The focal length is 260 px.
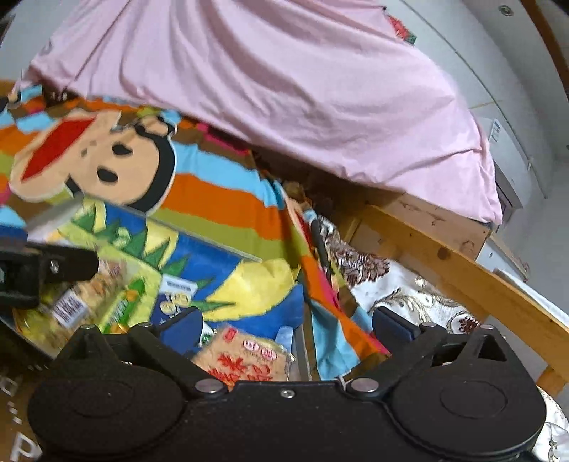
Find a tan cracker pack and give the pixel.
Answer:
(245, 355)

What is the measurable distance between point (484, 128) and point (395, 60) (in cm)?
95.4

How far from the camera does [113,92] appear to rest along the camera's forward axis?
50.2 centimetres

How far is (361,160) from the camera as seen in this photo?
24.33 inches

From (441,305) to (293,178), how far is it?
54.3 centimetres

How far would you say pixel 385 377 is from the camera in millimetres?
59

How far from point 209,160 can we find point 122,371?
20.21 inches

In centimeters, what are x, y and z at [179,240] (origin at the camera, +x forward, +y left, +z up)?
(35.4, 15.4, 0.7)

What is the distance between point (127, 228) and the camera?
33.1 cm

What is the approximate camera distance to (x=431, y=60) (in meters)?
0.579

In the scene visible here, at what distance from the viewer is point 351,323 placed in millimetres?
306

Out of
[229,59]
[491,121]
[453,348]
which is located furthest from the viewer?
[491,121]

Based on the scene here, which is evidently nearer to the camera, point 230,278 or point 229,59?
point 230,278

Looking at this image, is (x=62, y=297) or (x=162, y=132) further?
(x=162, y=132)

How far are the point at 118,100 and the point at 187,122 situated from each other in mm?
207

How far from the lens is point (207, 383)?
56 mm

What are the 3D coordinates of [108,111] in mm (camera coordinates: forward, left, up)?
(428, 393, 292)

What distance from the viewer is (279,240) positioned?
48.0 cm
